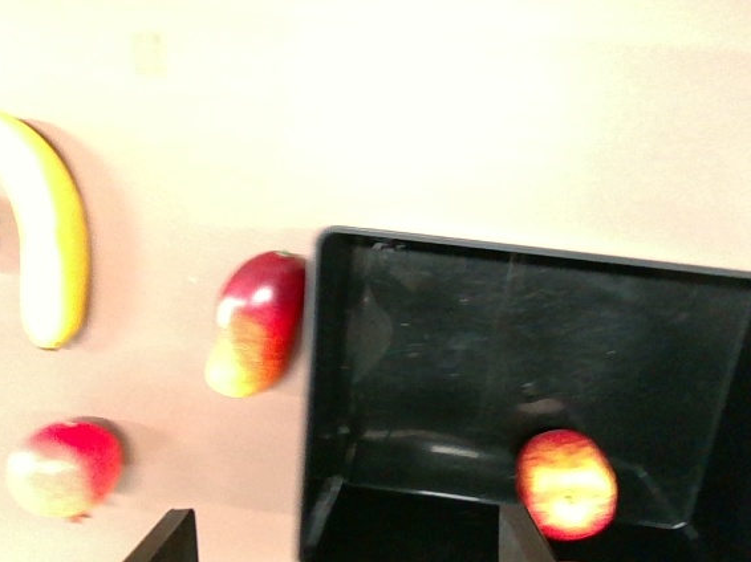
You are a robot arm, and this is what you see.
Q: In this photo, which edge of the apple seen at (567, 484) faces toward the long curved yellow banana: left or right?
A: left
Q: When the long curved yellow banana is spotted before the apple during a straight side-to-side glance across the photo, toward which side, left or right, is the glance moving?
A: right
